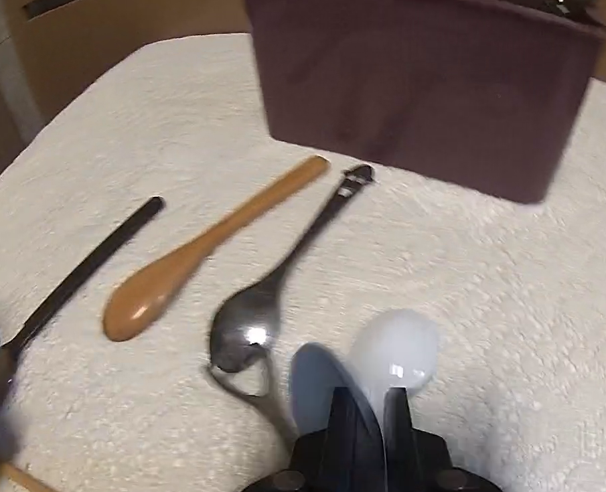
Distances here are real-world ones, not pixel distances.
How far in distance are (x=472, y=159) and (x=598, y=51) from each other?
8.8 centimetres

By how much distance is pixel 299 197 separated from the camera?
0.720 feet

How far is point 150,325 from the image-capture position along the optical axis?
0.574 feet

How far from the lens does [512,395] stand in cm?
13.2

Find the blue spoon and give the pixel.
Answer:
[316, 381]

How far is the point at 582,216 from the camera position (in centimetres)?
19.0

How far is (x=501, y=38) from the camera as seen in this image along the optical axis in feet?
0.475

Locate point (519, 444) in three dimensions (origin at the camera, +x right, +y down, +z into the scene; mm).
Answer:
(75, 70, 119)

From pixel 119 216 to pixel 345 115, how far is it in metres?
0.142

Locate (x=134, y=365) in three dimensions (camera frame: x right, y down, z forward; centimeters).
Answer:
(-7.4, 4.9, 16.3)

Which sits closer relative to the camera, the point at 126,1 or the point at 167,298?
the point at 167,298

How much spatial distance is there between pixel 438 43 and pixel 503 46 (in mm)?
30

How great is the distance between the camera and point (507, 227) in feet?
0.622

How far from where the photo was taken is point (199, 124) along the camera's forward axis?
288 mm

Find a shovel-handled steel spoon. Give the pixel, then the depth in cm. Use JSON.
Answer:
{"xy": [248, 393], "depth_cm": 14.9}

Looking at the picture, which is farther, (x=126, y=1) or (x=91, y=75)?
(x=91, y=75)

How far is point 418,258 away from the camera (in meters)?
0.183

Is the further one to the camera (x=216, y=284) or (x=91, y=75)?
(x=91, y=75)

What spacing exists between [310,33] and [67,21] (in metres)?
0.534

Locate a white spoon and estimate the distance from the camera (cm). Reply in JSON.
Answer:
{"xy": [396, 350], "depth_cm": 14.8}

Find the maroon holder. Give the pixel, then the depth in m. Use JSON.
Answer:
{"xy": [419, 79], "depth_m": 0.181}
